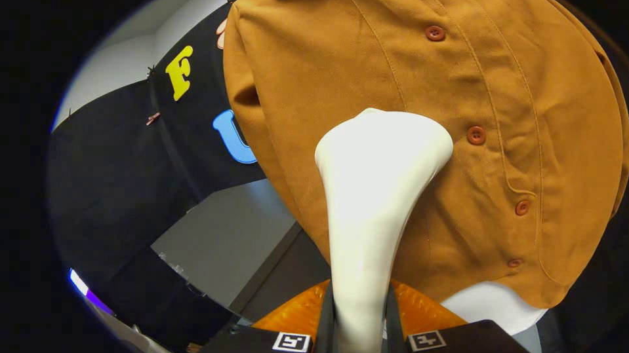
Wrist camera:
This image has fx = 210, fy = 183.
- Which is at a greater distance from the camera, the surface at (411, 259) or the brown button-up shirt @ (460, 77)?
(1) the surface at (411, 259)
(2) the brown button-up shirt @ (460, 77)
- 1
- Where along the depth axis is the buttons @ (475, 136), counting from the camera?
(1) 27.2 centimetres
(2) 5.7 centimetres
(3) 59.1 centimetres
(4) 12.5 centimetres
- 4
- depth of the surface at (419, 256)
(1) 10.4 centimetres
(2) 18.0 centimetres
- 2
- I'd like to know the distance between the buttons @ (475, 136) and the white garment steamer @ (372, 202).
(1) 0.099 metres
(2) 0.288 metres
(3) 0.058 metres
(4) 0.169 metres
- 1
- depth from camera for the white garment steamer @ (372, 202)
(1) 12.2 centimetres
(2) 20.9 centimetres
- 1
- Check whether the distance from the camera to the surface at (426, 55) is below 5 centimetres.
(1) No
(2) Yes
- 1
